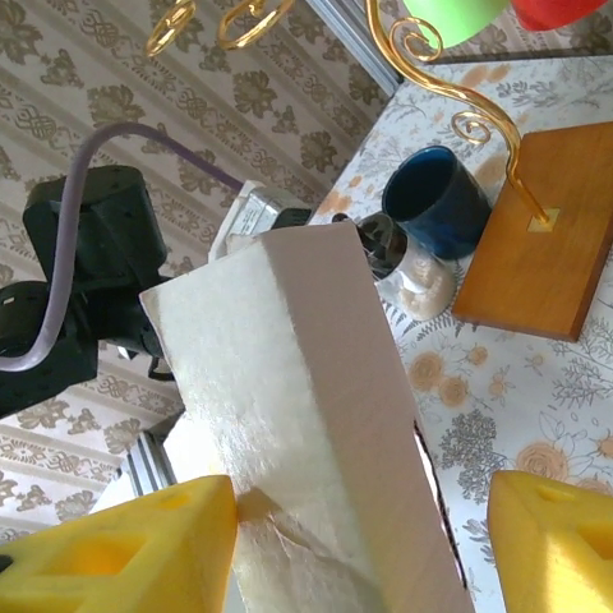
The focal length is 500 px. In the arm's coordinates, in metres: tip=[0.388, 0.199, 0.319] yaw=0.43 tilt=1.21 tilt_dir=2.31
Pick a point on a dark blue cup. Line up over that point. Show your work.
Dark blue cup: pixel (452, 207)
Going straight down, the gripper lands at: (362, 496)
Gap right in the picture ~ -0.064 m, ignoring height (the point only appears right of the landing spot because of the viewpoint)
Gap up in the picture ~ 0.329 m
Picture right, in the arm's axes = (cos(yaw), sin(yaw)) = (cos(0.43), sin(0.43)) = (0.909, 0.417)
Picture up, in the arm's axes = (-sin(yaw), cos(yaw)) = (-0.417, 0.909)
Move = gap right * picture right + gap up * picture up = -0.064 * (0.909, 0.417) + 0.329 * (-0.417, 0.909) = (-0.195, 0.272) m
Target = tip + move = (0.388, 0.199) + (-0.195, 0.272) = (0.193, 0.471) m
Distance to move = sqrt((-0.195)**2 + 0.272**2) = 0.335 m
Lined up to begin with (within 0.02 m)? 0.335 >= 0.02, so no
